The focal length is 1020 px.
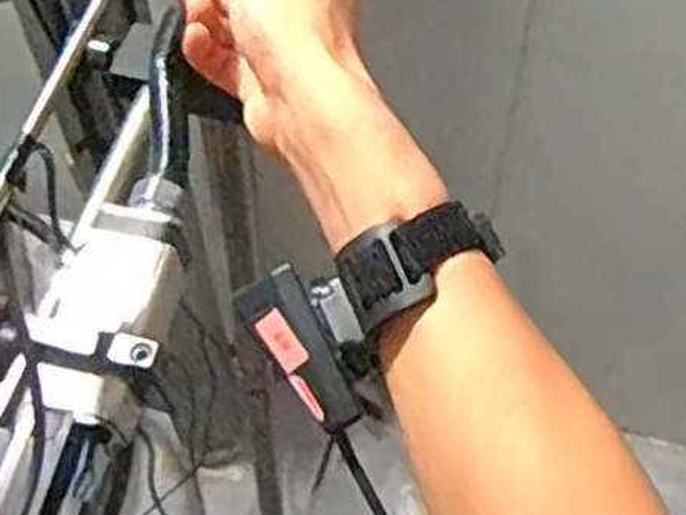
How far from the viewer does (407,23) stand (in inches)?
41.37

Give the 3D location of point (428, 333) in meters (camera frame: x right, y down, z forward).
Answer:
(0.032, 0.028, 0.372)

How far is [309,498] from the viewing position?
61.44 inches

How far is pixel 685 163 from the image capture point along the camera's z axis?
4.031 ft

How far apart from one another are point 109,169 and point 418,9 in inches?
21.41

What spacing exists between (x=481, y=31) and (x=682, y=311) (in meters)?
0.656

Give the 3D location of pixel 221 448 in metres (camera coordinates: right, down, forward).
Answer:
(-0.202, 0.320, 1.718)

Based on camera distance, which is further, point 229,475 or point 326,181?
point 229,475

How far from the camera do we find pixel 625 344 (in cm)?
158.7

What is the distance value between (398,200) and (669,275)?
1141 millimetres

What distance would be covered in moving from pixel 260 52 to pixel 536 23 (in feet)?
2.250

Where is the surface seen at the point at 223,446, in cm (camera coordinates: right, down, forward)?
(-20.0, 31.8, 171.9)

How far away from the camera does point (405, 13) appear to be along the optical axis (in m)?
1.041

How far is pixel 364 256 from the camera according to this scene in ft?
1.265

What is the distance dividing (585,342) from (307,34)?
1.245 m

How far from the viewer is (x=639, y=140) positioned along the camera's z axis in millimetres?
1191

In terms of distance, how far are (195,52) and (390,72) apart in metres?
0.637

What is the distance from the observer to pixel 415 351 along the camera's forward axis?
0.374m

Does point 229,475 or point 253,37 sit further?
point 229,475

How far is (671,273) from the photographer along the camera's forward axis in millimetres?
1437
